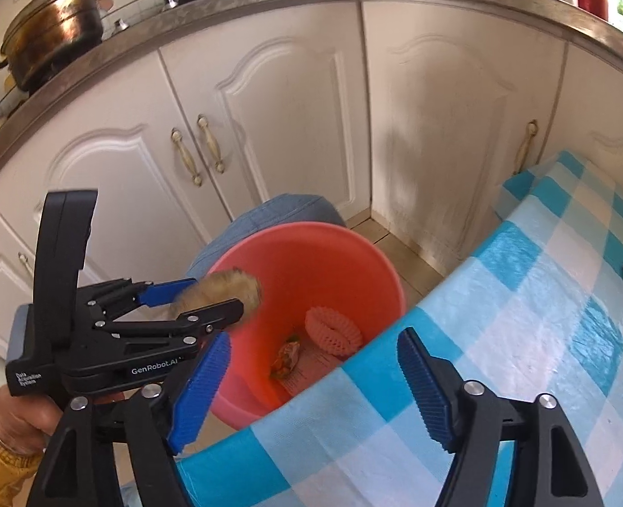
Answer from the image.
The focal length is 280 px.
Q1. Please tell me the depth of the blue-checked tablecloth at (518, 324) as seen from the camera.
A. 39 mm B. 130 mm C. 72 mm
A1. B.

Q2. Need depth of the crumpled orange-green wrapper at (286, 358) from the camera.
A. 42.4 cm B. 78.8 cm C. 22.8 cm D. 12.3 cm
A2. A.

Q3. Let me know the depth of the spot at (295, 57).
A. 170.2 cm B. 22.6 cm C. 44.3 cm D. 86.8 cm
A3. C.

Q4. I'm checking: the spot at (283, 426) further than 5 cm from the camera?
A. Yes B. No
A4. A.

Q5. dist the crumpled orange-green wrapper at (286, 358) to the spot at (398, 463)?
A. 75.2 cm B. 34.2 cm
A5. B.

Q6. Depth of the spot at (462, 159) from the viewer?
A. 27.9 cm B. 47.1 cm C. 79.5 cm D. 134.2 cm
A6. B.

